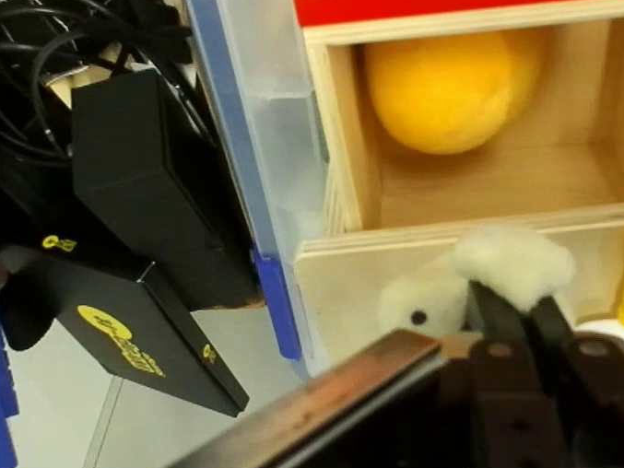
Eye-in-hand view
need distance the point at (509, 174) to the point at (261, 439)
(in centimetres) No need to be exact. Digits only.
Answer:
22
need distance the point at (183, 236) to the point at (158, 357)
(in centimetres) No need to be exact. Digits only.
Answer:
17
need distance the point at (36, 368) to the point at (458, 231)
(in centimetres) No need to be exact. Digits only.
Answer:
115
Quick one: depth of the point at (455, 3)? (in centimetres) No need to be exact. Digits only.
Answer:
17
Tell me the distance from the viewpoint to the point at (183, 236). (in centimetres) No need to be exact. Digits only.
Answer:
49
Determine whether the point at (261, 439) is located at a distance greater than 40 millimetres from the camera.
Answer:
Yep
